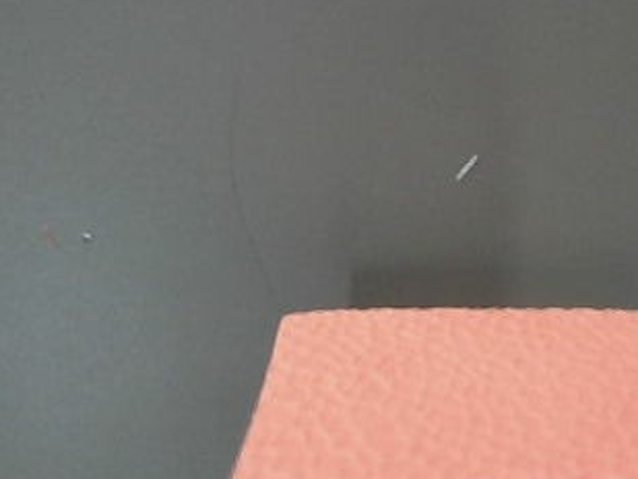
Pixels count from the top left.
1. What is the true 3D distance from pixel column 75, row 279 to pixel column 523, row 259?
Somewhere around 8.6 cm.
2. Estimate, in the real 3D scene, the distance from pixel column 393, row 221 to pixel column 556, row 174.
They're about 3.2 cm apart.
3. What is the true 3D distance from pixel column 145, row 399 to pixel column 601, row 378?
Just about 9.1 cm.
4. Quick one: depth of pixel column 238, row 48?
Pixel column 238, row 48 sits about 18.1 cm away.
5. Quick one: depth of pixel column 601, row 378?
The camera is 13.7 cm from pixel column 601, row 378.
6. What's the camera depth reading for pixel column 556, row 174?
Approximately 17.8 cm.
